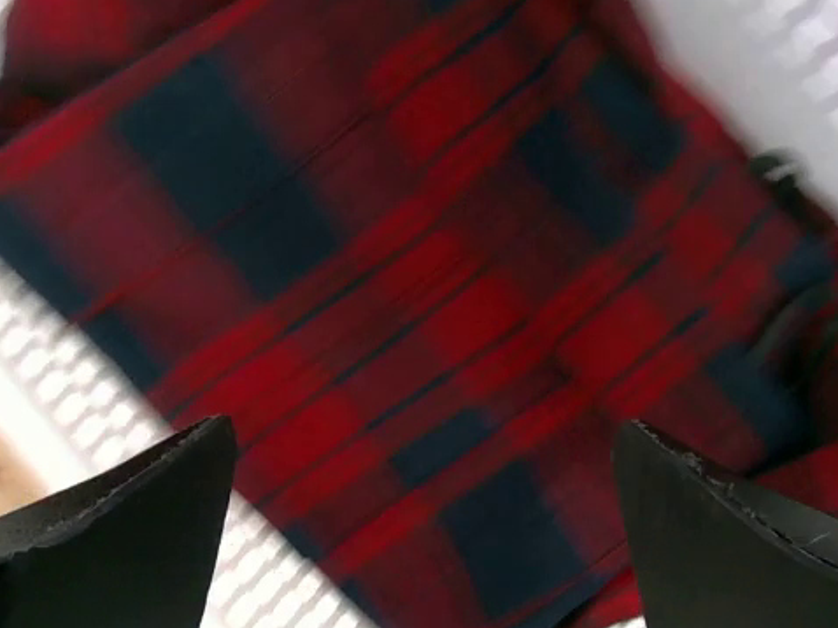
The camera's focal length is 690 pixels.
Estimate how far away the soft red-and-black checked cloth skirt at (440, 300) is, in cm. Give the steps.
Actual size ~ 19.2 cm
Opposite edges: (248, 497), (664, 72)
Apparent size = sqrt((664 - 248)**2 + (497 - 72)**2) = 595 px
Distance from the camera = focal length * actual size / apparent size = 690 * 19.2 / 595 = 22.3 cm
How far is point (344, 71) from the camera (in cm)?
19.6
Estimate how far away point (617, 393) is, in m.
0.206
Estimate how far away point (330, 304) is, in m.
0.221
